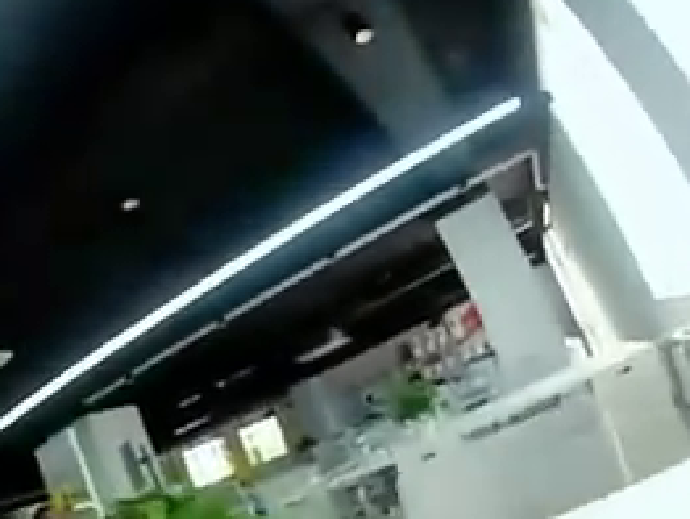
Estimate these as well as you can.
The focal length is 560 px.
how far away is the surface at (x=459, y=507) from the camera in this shot
A) 0.52 m B) 0.98 m

B)

What's the depth of the surface at (x=214, y=259) in this frame?
A) 4.15 m B) 2.03 m C) 0.99 m

A)

What's the range from the camera to the surface at (x=104, y=111)?
A) 5.32 m B) 2.46 m

B)

As seen in the photo, which lies farther from the camera: the surface at (x=425, y=98) or the surface at (x=248, y=14)?
A) the surface at (x=248, y=14) B) the surface at (x=425, y=98)

B)

Distance of the surface at (x=175, y=56) from the lens?
A) 2.38 m B) 1.47 m C) 0.56 m D) 0.91 m

A)

Give me the depth of the surface at (x=688, y=248).
A) 0.86 m B) 1.49 m C) 2.57 m D) 0.50 m

C)

